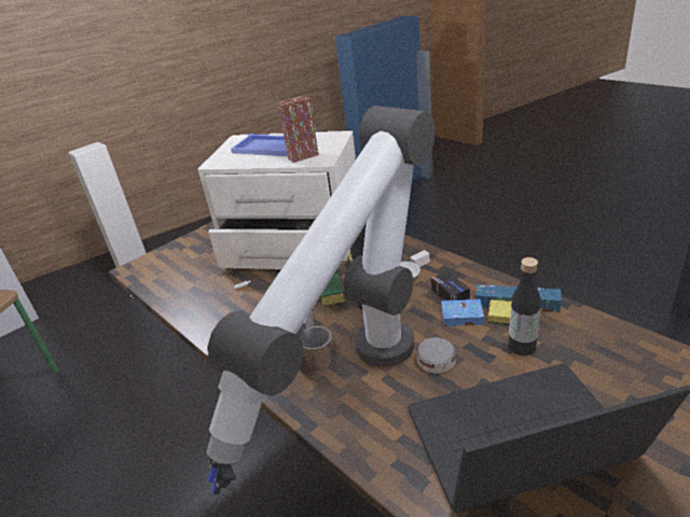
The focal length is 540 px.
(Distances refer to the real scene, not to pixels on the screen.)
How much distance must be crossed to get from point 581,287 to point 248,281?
178.4 cm

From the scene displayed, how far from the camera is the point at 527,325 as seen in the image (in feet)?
3.73

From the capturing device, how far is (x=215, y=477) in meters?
0.89

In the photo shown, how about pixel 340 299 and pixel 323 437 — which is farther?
pixel 340 299

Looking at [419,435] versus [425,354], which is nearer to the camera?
[419,435]

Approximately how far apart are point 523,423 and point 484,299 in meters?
0.37

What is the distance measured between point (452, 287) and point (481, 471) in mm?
612

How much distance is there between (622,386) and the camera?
3.559 ft

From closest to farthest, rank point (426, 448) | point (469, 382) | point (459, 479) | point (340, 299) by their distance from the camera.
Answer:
point (459, 479) < point (426, 448) < point (469, 382) < point (340, 299)

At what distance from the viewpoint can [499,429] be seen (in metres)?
1.02

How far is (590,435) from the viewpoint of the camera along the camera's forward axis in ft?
2.67

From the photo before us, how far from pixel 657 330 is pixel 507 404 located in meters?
1.61

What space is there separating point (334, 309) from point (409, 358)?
0.874ft

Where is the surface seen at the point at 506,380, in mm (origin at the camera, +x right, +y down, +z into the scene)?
(336, 255, 1116)

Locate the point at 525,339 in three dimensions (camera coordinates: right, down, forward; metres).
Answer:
(0.391, 0.176, 1.159)

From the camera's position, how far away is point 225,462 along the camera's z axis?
2.799ft

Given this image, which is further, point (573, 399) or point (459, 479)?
point (573, 399)

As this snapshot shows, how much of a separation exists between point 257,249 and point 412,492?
2.720ft

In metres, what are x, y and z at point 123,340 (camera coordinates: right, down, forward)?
(-1.102, 0.410, 2.666)

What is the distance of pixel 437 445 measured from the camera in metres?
1.00

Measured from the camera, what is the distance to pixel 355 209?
3.116 ft

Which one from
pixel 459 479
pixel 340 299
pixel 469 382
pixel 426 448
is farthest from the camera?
pixel 340 299

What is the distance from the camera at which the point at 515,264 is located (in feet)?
9.27
